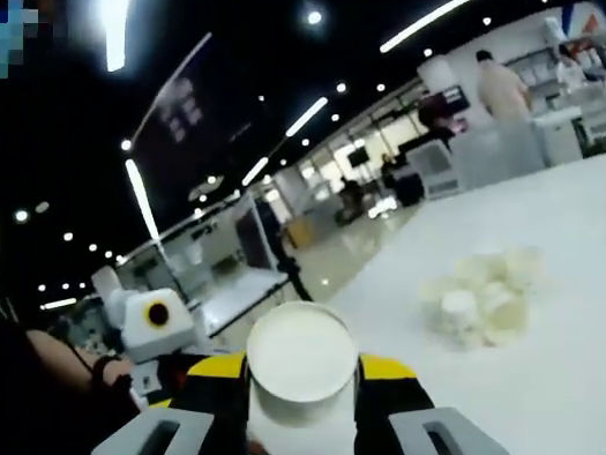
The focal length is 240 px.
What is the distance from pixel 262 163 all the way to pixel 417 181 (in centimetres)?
354.5

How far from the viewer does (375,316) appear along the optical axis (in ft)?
1.696

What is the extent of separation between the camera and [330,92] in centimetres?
431.9

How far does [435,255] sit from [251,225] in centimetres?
54.0

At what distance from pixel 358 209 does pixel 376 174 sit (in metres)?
0.935

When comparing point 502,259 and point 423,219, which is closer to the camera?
point 502,259

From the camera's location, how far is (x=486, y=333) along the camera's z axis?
0.255 metres

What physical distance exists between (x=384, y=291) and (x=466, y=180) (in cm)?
78.6

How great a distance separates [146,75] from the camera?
72.01 inches

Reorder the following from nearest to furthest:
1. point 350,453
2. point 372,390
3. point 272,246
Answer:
1. point 372,390
2. point 350,453
3. point 272,246

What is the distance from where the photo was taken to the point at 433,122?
2.159 metres

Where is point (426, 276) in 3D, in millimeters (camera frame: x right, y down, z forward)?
(311, 118, 553)

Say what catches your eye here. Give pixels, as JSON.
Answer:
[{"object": "person", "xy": [501, 82]}]

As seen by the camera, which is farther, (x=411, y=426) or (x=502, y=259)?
(x=502, y=259)

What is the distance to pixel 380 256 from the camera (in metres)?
0.857

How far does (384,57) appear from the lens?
358.2 cm

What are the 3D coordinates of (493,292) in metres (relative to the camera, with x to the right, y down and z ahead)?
(0.290, 0.091, 0.280)

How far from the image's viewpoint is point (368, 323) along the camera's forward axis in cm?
50.6
